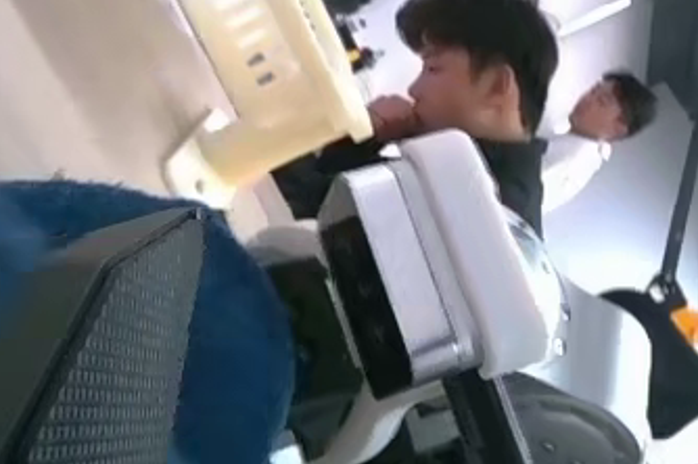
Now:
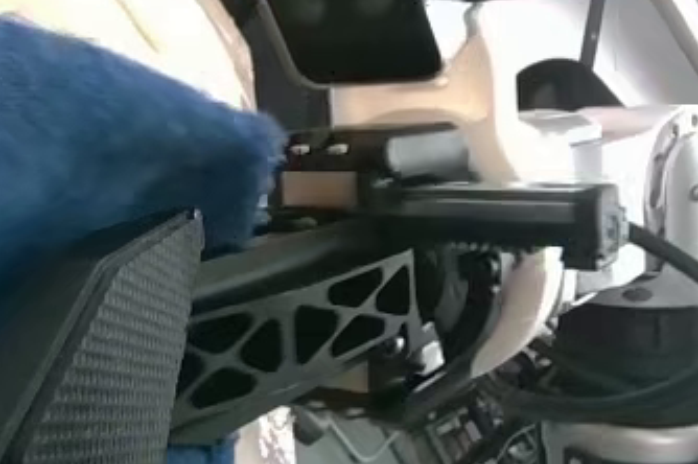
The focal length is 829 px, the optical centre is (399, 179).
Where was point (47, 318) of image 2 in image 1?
on the gripper
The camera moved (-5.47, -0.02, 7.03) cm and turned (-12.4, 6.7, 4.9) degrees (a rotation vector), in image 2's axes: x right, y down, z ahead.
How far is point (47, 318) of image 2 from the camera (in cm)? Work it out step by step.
Match in image 1: it moves with the camera, so can't triangulate
Estimated depth ≈ 6.7 cm
